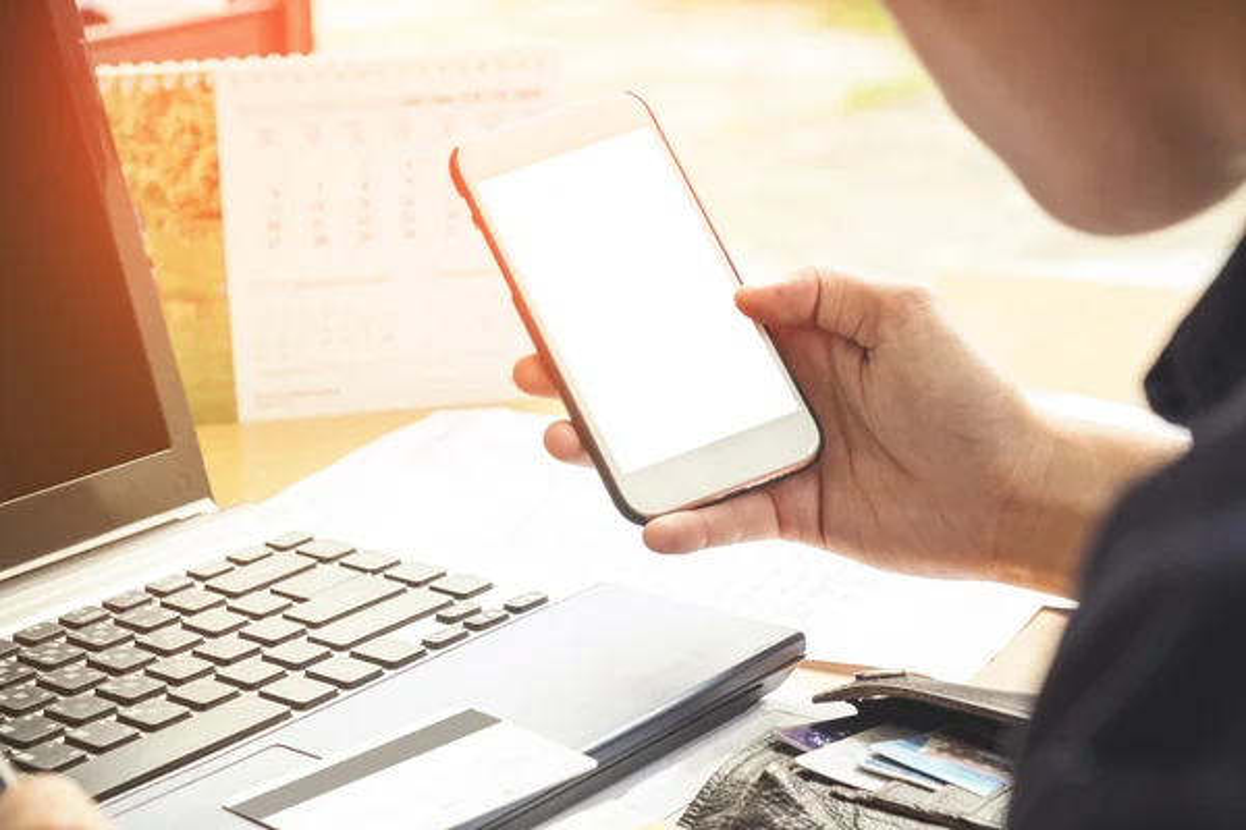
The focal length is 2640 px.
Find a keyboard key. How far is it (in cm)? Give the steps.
Position in the image: (175, 745)
Edges: (79, 783), (283, 706)
Size in the image = sqrt((283 - 79)^2 + (783 - 706)^2) = 218 px
Actual size: about 6.7 cm
Distance = focal length * actual size / size in the image = 2640 * 6.7 / 218 = 81.1 cm
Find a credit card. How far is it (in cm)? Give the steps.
Position in the image: (950, 760)
Edges: (875, 743), (1012, 779)
Size in the image = sqrt((1012 - 875)^2 + (779 - 743)^2) = 142 px
Actual size: about 4.3 cm
Distance = focal length * actual size / size in the image = 2640 * 4.3 / 142 = 79.9 cm
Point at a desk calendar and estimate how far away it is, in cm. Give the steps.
Position in the image: (324, 225)
Edges: (113, 67), (511, 386)
Size in the image = sqrt((511 - 113)^2 + (386 - 67)^2) = 510 px
Actual size: about 22.4 cm
Distance = focal length * actual size / size in the image = 2640 * 22.4 / 510 = 116.0 cm
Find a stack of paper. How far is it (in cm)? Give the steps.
Position in the image: (588, 540)
Edges: (277, 496), (1006, 640)
Size in the image = sqrt((1006 - 277)^2 + (640 - 496)^2) = 743 px
Actual size: about 28.4 cm
Distance = focal length * actual size / size in the image = 2640 * 28.4 / 743 = 100.9 cm
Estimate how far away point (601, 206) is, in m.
0.962
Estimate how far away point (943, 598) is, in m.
0.972
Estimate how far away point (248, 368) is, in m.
1.158
